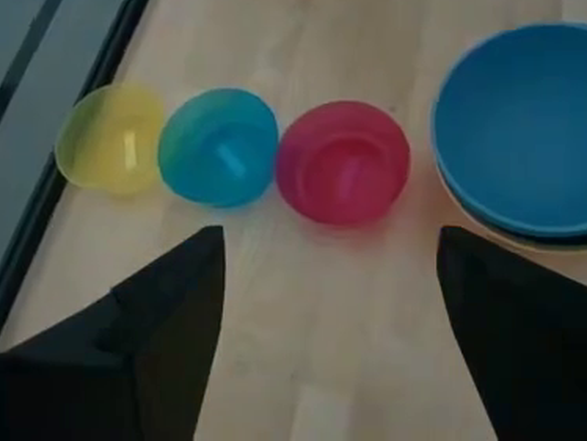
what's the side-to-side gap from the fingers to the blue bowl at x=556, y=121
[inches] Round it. right by 7 in
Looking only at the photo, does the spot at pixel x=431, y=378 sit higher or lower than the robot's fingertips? lower
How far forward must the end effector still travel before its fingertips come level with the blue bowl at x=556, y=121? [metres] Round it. 0.26 m
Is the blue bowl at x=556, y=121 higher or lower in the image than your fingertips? higher
